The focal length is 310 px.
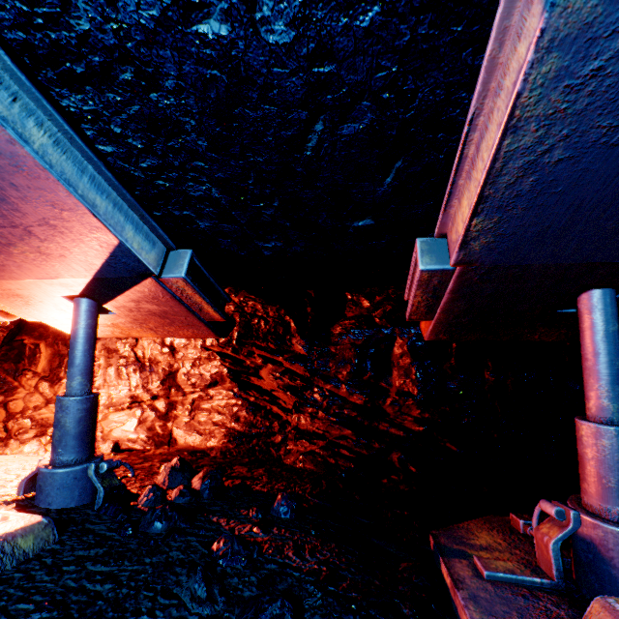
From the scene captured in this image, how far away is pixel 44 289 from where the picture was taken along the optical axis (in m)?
2.19

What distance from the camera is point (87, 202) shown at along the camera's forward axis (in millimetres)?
1420

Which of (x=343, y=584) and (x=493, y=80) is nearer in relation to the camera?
(x=493, y=80)

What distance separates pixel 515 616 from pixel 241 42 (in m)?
2.51

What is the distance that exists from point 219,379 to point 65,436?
2390 mm

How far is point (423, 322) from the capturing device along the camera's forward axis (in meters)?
2.62

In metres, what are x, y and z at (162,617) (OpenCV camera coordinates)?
(-0.61, 1.27, 1.27)

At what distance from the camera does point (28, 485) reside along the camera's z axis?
222 cm

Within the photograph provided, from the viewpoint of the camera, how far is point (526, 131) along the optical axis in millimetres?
965

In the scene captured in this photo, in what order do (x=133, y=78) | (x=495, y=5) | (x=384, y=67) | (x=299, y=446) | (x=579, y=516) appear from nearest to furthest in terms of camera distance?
(x=495, y=5), (x=384, y=67), (x=133, y=78), (x=579, y=516), (x=299, y=446)

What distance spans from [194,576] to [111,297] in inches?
70.0

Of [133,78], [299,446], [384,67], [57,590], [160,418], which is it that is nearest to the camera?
[384,67]

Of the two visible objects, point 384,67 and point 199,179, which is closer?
point 384,67

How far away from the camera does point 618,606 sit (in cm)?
116

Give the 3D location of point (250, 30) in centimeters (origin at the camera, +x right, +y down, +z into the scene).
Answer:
(-20, -95, 105)

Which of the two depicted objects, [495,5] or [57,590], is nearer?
[495,5]

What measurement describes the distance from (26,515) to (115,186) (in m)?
1.88

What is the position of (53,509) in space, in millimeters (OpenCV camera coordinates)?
(-1663, 1298, 2012)

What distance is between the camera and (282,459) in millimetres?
3787

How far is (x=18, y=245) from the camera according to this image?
1729mm

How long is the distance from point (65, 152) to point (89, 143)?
0.16 metres

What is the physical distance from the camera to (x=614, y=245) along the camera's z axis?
135 cm

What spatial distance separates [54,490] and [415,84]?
303 centimetres
